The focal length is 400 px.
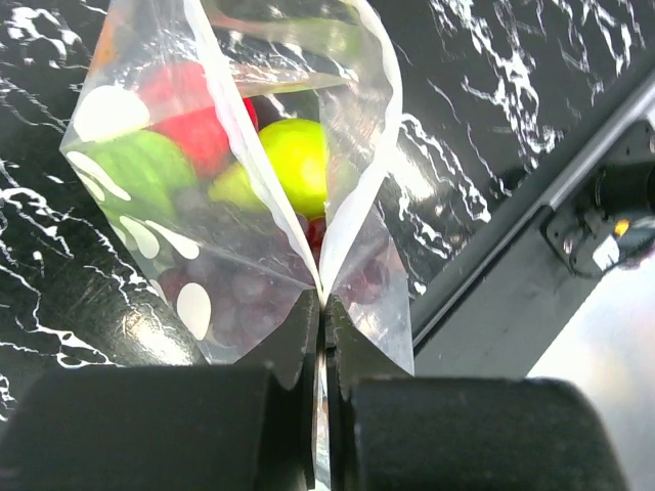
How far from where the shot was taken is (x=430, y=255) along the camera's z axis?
0.398m

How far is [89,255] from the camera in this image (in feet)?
1.015

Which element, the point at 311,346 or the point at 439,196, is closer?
the point at 311,346

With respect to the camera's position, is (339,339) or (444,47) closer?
(339,339)

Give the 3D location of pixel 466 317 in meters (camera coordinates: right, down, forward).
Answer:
(0.142, 0.071, 0.412)

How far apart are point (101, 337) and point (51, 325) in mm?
36

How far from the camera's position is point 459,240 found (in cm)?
40.7

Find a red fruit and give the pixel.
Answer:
(195, 114)

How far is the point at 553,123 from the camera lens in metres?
0.436

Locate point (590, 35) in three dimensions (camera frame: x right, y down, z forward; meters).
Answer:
(0.294, -0.241, 0.445)

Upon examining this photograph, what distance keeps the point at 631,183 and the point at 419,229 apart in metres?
0.228

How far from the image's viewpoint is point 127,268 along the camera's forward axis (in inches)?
12.53

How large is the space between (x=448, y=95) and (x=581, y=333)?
0.314 meters

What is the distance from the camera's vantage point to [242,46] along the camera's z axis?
336mm

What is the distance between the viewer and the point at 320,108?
349 millimetres

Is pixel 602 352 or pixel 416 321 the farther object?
pixel 602 352

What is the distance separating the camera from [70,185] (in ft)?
0.995

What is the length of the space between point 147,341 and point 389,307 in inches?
8.49

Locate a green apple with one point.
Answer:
(298, 153)
